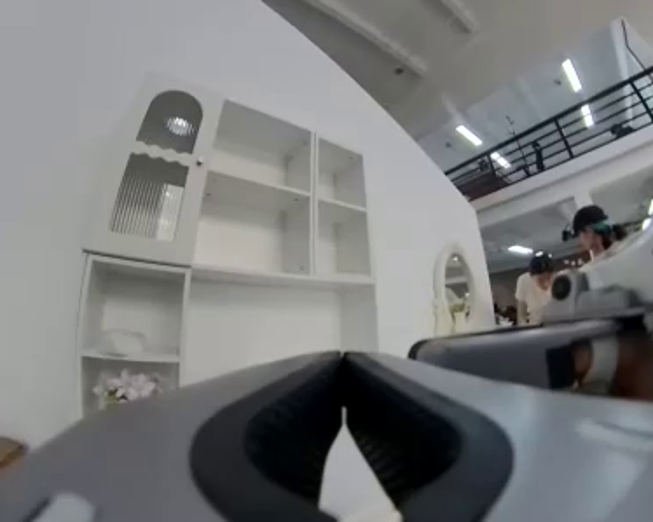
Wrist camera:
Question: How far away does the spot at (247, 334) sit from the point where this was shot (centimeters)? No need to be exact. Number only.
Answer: 101

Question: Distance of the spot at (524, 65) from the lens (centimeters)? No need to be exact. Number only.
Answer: 368

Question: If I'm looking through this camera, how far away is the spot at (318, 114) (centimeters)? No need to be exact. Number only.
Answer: 142

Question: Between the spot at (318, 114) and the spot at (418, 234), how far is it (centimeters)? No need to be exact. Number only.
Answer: 103

